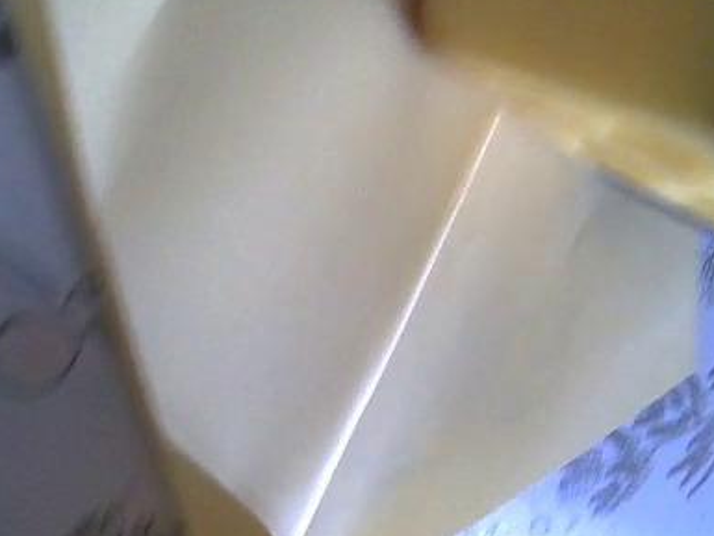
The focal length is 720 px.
Query: Depth check: is the spot at pixel <575, 312> in front of the paper at <279, 225> from the camera's point of view? Return JSON.
Result: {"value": false}
Query: Determine whether the spot at pixel <6, 193> is positioned farther from the camera than the spot at pixel <444, 80>. Return JSON.
Result: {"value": false}
Query: Range to the spot at pixel <501, 347>? In inches, please. Return JSON.
Result: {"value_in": 4.2}
Query: Report the point-to-point distance between the spot at pixel <444, 80> and the paper at <279, 225>. In inches, please. Return JSON.
Result: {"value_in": 1.1}
